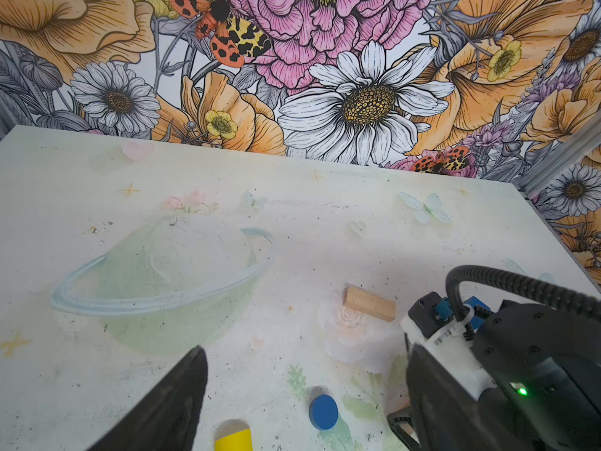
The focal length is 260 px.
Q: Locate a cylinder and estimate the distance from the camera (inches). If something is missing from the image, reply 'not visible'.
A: (324, 411), 11 inches
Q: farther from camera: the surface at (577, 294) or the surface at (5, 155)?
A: The surface at (5, 155)
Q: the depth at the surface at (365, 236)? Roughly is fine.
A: 18 inches
